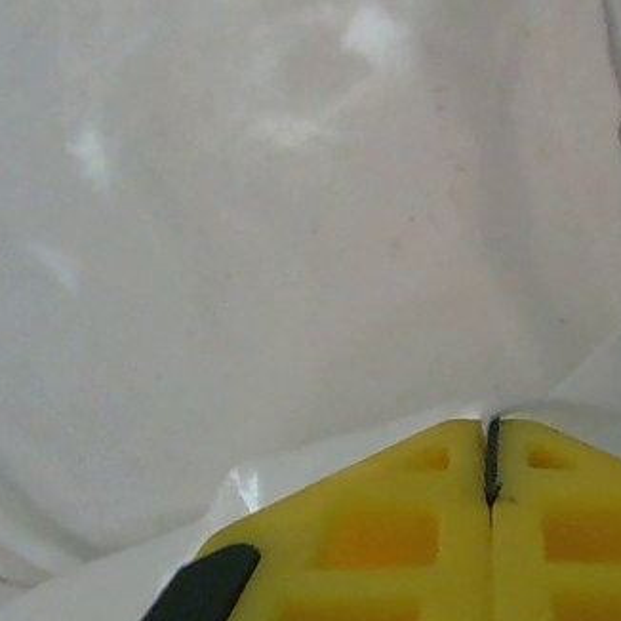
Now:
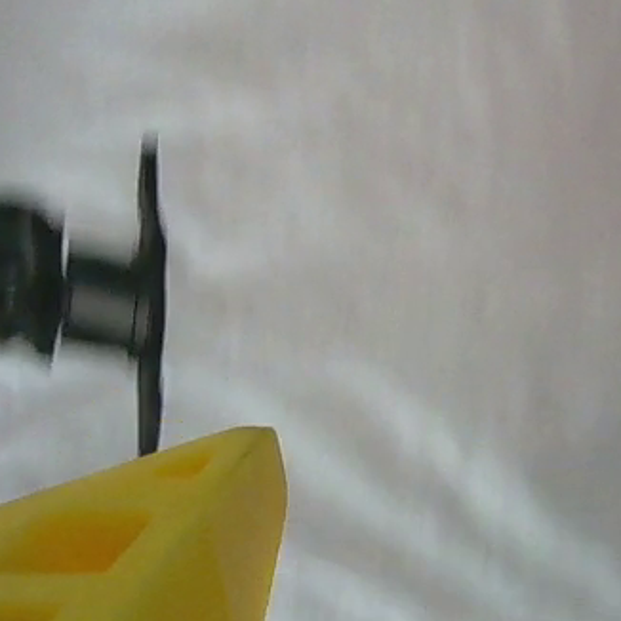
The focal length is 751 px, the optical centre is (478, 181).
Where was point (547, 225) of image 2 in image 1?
[383, 436]
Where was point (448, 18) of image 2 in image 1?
[272, 245]
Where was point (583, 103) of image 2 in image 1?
[387, 308]
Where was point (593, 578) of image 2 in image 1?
out of view
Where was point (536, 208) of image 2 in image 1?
[371, 420]
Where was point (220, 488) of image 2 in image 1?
on the gripper
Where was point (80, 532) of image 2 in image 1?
on the gripper
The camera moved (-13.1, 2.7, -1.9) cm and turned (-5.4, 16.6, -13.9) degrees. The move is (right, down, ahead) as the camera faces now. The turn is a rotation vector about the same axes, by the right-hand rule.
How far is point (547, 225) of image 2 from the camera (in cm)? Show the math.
Same point in image 1: (383, 436)
Lens distortion: small
With the camera's turn undone = (383, 436) rotated by (5.4, -16.6, 13.9) degrees = (98, 320)
Shift in x = 98 − 547 = -449 px
Pixels from centre = 98 − 478 = -380 px
Depth = (focal length × move right − pixels from centre × move ahead) ÷ shift = (751 × (-13.1) − (-380) × (-1.9)) ÷ (-449) = (-9838.1 − 722) ÷ (-449) = -10560.1 ÷ (-449) = 23.5 cm
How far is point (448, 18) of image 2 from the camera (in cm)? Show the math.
Same point in image 1: (272, 245)
Lens distortion: small
With the camera's turn undone = (272, 245) rotated by (5.4, -16.6, 13.9) degrees = (10, 91)
Shift in x = 10 − 448 = -438 px
Pixels from centre = 10 − 478 = -468 px
Depth = (focal length × move right − pixels from centre × move ahead) ÷ shift = (751 × (-13.1) − (-468) × (-1.9)) ÷ (-438) = (-9838.1 − 889.2) ÷ (-438) = -10727.3 ÷ (-438) = 24.5 cm
